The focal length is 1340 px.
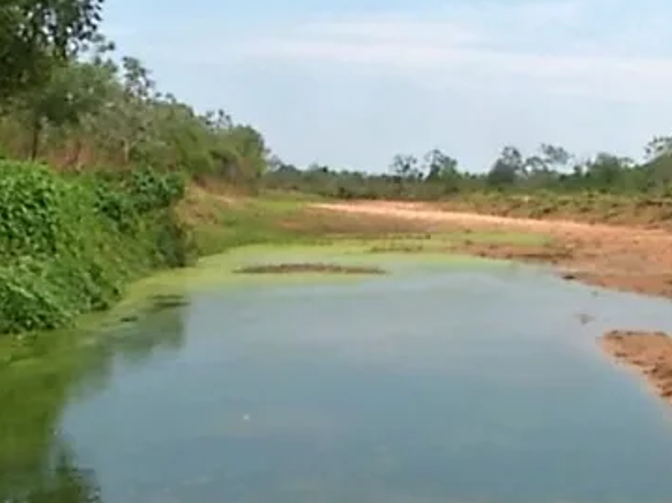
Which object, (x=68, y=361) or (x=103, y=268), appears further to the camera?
(x=103, y=268)

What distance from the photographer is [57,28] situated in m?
30.4

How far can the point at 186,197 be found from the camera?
43.1m

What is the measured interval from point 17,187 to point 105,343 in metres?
5.30

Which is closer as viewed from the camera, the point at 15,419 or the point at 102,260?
the point at 15,419

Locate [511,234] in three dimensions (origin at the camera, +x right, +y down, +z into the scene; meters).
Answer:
(6.95, -0.66, 52.35)

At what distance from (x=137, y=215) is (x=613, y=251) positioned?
652 inches

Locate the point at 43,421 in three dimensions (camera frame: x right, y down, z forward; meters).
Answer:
(-3.00, 1.76, 13.96)

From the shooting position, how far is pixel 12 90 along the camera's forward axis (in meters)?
29.8

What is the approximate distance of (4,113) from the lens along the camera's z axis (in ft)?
107

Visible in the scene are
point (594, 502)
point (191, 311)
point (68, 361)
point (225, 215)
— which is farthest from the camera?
point (225, 215)

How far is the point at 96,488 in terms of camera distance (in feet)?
36.1

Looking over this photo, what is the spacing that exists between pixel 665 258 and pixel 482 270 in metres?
6.75

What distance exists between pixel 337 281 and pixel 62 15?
8478mm

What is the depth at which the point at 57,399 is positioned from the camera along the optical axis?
15290 millimetres

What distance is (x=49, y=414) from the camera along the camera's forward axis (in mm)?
14379

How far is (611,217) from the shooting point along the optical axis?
200 feet

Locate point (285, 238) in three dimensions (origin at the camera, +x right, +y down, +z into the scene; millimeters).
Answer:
(-1779, -456, 48138)

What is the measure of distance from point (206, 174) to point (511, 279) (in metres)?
31.6

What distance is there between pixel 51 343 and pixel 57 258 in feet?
15.9

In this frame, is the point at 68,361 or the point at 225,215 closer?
the point at 68,361

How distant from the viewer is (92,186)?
29818 mm

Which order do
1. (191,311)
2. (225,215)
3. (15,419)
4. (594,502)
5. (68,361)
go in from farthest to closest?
(225,215)
(191,311)
(68,361)
(15,419)
(594,502)
